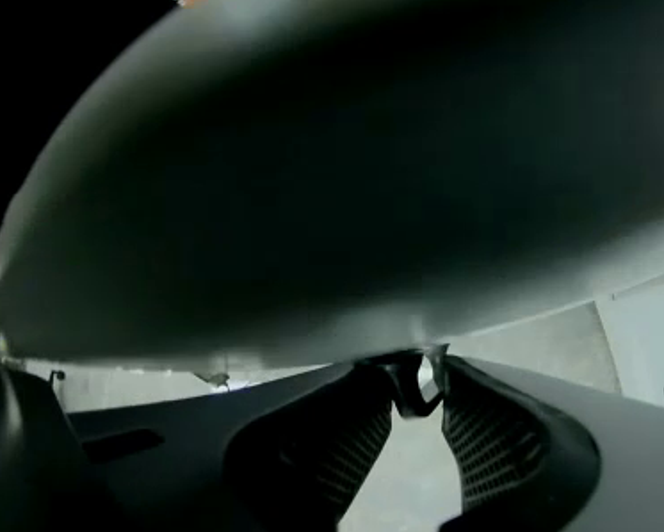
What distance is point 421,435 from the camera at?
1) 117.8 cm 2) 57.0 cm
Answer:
2) 57.0 cm
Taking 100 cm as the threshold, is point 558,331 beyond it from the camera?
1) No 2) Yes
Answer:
1) No
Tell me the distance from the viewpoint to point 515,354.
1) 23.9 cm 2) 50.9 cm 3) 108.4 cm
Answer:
2) 50.9 cm
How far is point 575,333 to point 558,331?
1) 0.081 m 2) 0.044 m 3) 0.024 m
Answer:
2) 0.044 m
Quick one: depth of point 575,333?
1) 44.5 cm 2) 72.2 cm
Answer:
1) 44.5 cm
